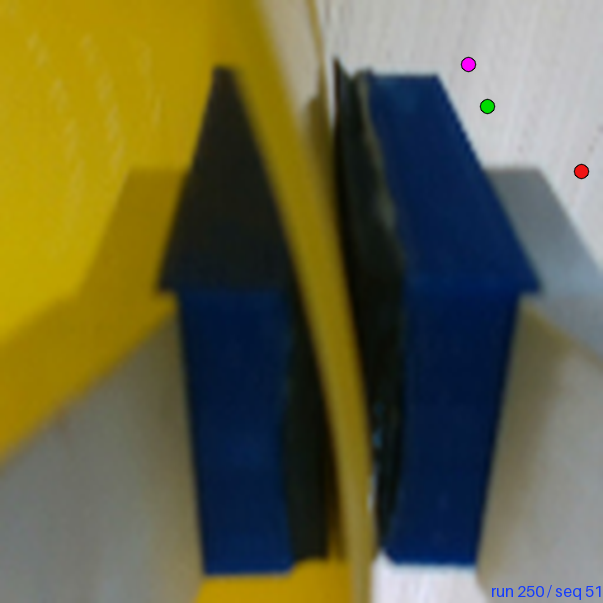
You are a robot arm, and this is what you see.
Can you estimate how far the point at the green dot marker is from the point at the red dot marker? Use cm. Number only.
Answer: 5.6
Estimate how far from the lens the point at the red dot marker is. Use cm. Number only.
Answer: 30.2
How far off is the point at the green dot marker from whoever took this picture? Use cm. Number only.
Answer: 29.6
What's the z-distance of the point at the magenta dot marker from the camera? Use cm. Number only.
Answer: 29.1
